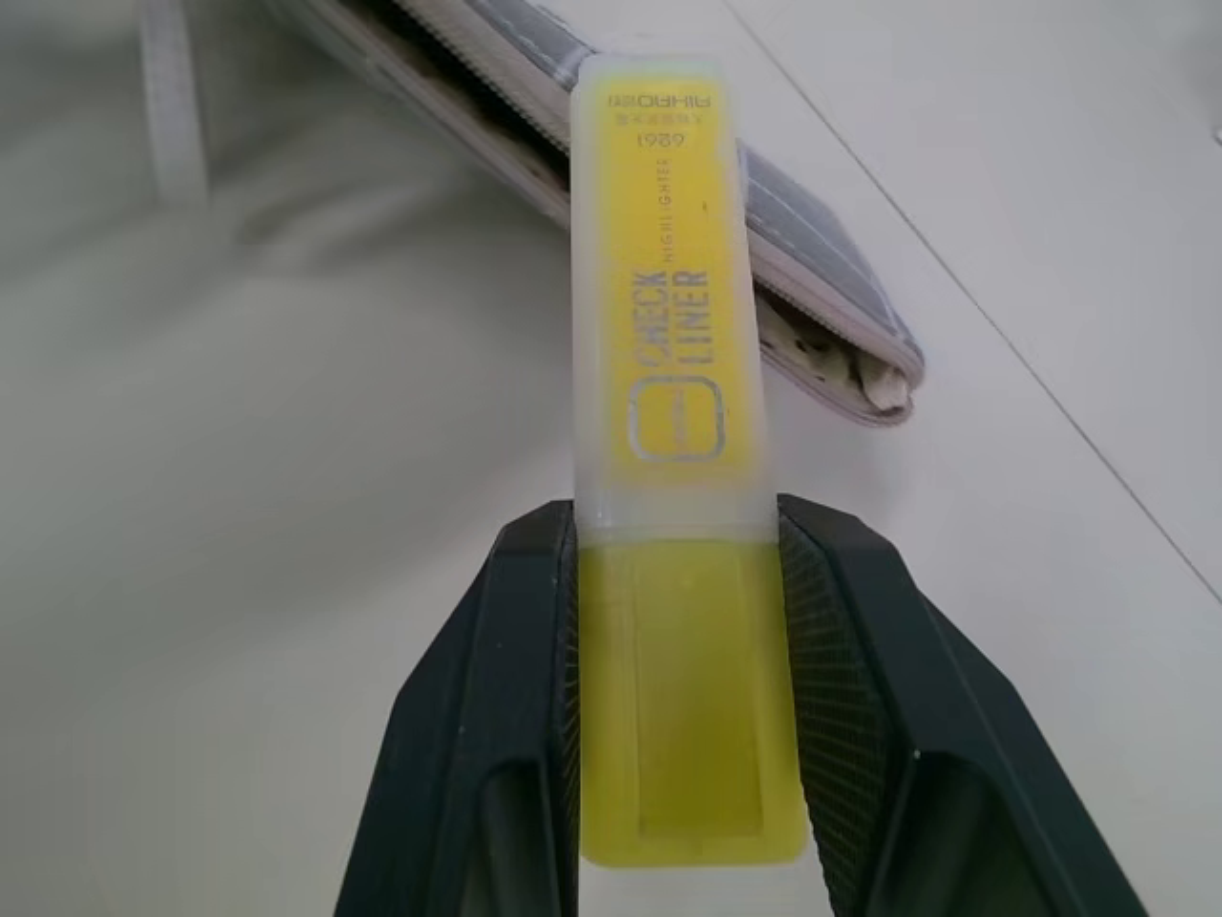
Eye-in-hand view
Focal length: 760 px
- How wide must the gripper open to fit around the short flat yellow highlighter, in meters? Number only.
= 0.023
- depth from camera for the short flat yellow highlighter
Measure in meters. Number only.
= 0.097
